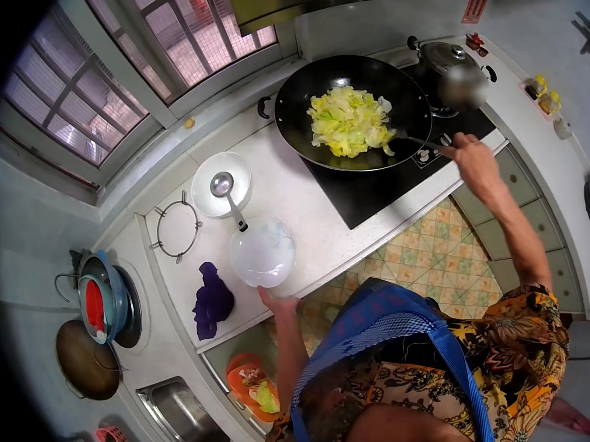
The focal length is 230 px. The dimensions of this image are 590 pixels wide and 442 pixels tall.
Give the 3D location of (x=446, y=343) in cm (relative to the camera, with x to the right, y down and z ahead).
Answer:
(15.4, 13.1, 17.3)

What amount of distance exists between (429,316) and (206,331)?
65.1 centimetres

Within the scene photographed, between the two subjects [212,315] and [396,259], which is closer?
[212,315]

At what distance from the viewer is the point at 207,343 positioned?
24.57 inches

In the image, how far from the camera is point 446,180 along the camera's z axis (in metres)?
0.600

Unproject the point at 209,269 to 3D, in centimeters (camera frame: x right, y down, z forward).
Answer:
(-27.5, 15.3, 67.1)

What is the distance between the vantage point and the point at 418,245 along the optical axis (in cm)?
125.4

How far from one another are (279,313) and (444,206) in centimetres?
132.5

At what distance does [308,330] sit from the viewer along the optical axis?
4.312 feet

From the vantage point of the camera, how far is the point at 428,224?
1.279 m

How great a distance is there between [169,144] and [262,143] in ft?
1.077

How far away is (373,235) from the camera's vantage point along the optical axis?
614 millimetres

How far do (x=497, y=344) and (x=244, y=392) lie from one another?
2.698 ft

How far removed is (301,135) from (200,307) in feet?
1.959

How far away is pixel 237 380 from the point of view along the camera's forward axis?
0.684m

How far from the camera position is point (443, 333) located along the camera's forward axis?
0.188 meters

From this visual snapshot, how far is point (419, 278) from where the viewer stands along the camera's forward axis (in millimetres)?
1204

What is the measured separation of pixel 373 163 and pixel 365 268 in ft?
2.771

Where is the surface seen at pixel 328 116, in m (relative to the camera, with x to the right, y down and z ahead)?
(0.088, -0.304, 0.602)

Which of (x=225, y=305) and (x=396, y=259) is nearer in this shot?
(x=225, y=305)

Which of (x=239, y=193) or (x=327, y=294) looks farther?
(x=327, y=294)
